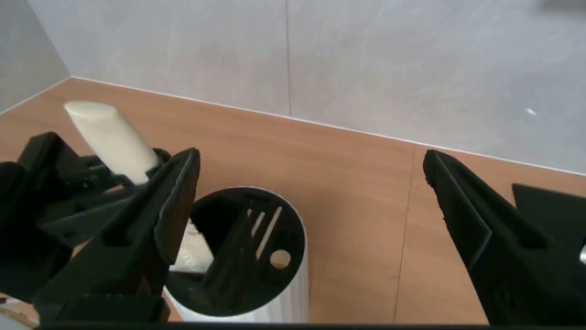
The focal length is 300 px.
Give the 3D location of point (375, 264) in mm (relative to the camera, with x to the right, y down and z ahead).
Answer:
(142, 165, 492)

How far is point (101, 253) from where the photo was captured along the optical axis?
0.07 metres

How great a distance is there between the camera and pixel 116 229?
0.261 feet

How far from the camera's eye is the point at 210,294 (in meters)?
0.26

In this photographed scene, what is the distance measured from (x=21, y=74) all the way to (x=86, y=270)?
3.600 ft

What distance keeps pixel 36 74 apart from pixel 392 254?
1.08 meters

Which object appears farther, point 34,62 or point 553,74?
point 34,62

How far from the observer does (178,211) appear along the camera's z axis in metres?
0.10

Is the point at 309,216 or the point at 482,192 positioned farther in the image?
the point at 309,216

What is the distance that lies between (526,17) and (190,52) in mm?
698

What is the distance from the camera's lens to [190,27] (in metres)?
0.71

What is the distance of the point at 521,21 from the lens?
0.47m

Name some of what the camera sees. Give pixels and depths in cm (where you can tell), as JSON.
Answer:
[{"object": "holder", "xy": [247, 228], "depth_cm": 31.1}, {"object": "utensil", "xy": [109, 133]}]

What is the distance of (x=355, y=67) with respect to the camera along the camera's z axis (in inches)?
24.48

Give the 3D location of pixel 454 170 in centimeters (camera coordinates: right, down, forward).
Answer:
(6.0, 0.2, 10.9)

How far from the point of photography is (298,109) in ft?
2.47

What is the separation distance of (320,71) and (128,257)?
63.8cm

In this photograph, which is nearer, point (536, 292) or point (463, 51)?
point (536, 292)
